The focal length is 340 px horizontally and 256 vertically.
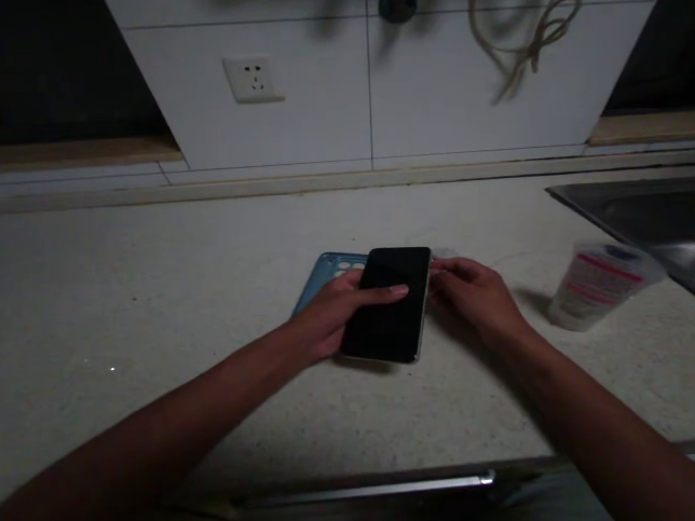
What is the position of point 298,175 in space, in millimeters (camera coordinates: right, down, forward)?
(-101, -234, 666)

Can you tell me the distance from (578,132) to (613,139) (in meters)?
0.123

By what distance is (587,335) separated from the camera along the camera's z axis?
378 mm

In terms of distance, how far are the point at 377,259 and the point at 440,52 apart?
1.536ft

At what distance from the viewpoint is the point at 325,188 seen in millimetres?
687

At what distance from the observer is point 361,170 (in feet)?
2.193

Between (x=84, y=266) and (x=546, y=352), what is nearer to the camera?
(x=546, y=352)

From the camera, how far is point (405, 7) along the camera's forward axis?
38.7 centimetres

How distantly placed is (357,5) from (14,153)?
792mm

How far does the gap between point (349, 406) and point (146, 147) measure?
71.2 cm

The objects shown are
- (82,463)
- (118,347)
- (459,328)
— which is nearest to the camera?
(82,463)

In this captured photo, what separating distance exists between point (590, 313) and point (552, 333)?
0.179 feet

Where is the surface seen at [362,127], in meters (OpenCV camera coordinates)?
(0.027, -0.332, 0.591)

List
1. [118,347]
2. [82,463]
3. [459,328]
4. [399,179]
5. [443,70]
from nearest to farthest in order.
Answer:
[82,463], [459,328], [118,347], [443,70], [399,179]

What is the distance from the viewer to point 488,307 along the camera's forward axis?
0.327 metres

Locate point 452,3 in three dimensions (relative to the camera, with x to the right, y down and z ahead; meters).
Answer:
(0.156, -0.505, 0.427)

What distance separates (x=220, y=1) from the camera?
41.2cm

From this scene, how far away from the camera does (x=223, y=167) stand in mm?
644

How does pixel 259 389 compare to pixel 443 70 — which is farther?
pixel 443 70

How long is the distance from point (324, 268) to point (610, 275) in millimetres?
325

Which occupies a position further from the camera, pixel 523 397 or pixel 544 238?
pixel 544 238

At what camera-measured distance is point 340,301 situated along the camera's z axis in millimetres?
329

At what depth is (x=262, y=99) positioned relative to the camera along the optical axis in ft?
1.739
